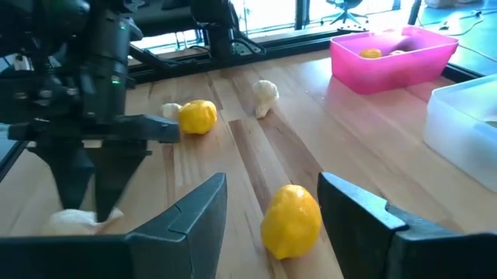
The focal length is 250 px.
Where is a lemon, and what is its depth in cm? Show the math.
Location: (291, 219)
Opposite edges: (275, 258), (308, 191)
Size in pixels = sqrt((308 - 275)**2 + (258 - 191)**2) = 75 px
Physical size ~ 6.3 cm
Depth = focal length * physical size / size in pixels = 250 * 6.3 / 75 = 21.0 cm
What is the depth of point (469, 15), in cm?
334.0
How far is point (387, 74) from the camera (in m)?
0.414
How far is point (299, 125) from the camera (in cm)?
38.1
